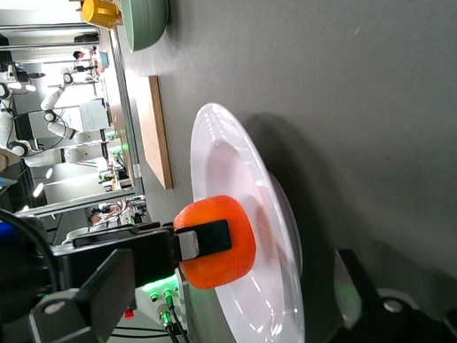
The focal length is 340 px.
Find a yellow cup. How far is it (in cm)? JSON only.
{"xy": [100, 13], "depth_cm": 88.2}
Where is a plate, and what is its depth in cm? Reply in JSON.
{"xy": [260, 303], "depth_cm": 28.4}
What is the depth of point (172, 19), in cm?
47.7
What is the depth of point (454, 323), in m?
0.09
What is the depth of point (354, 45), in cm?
16.4
